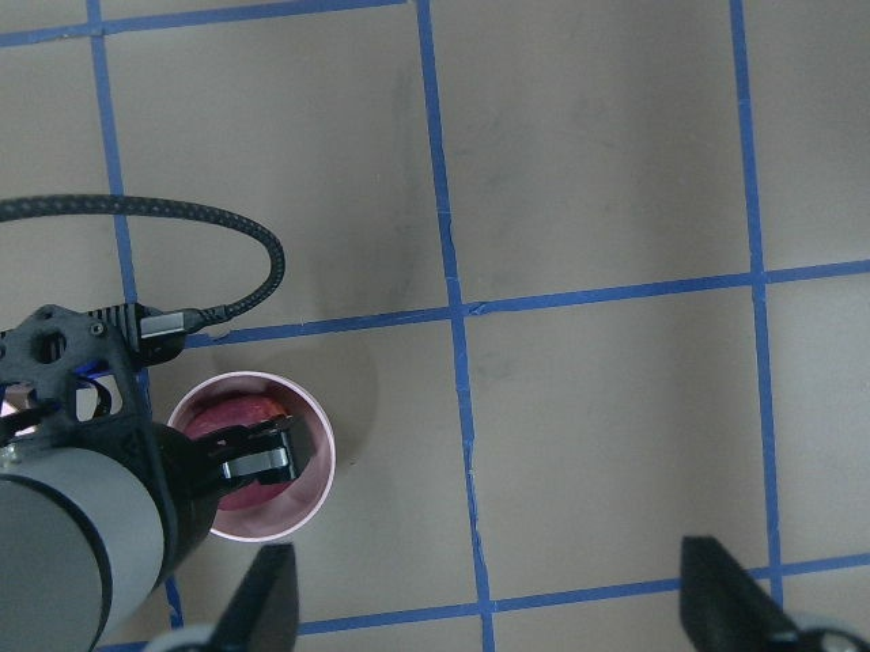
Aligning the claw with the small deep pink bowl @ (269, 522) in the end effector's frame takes 13.4 cm left and 11.0 cm down.
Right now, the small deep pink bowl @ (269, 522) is 32.6 cm from the gripper tips.
